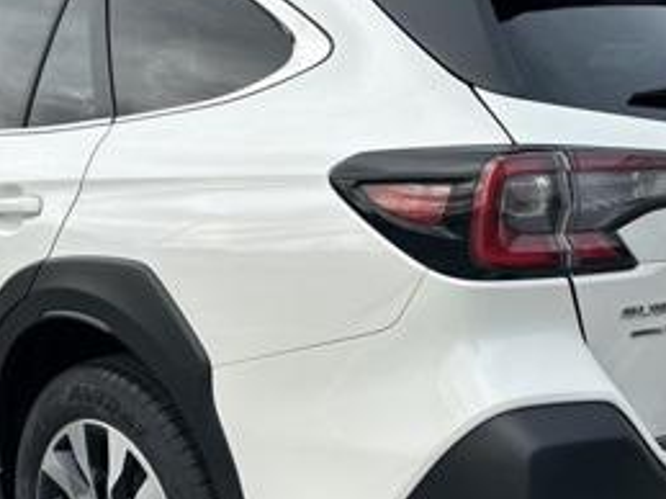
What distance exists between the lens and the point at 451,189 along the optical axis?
222cm

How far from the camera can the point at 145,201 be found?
268 centimetres

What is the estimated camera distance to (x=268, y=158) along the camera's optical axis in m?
2.47

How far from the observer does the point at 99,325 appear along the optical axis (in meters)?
2.73

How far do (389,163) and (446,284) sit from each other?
10.0 inches

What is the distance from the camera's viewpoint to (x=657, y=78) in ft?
8.50

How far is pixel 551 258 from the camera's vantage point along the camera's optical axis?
2201mm

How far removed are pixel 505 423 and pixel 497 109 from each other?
0.56 m

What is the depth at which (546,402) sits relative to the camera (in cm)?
215

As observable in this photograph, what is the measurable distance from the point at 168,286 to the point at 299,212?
0.38 metres

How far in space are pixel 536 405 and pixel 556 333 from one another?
137 millimetres

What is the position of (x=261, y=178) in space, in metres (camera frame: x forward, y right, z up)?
(2.46, -0.14, 0.14)

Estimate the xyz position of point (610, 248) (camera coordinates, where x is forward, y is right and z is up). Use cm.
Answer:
(226, 49, 0)

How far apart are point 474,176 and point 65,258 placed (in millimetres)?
1061

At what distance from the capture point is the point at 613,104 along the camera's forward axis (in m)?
2.42

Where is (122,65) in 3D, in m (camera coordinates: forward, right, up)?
(2.93, -0.49, 0.43)

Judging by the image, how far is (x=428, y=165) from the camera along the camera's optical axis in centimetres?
225

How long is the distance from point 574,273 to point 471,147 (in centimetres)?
29
